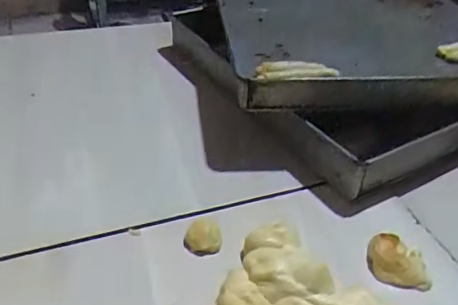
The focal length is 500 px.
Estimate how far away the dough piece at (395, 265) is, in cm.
48.3
